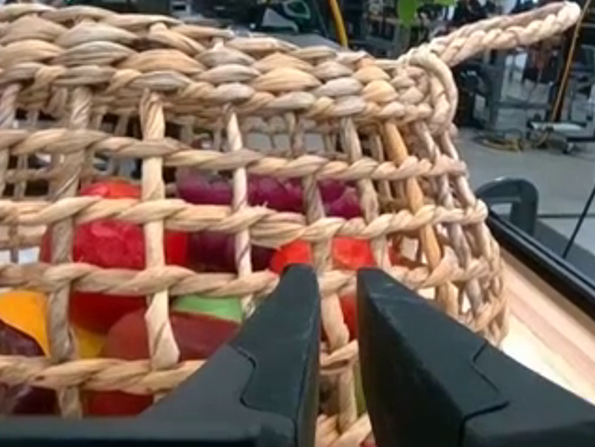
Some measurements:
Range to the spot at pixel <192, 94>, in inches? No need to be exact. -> I'd estimate 7 inches.
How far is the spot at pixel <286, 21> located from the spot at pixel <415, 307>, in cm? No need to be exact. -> 151 centimetres or so.
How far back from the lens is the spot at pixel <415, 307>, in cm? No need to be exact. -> 9 centimetres or so.
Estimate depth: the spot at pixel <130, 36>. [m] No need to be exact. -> About 0.17 metres from the camera.
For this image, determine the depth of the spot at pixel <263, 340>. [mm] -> 75 millimetres from the camera.
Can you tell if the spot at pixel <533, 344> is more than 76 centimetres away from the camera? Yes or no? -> no
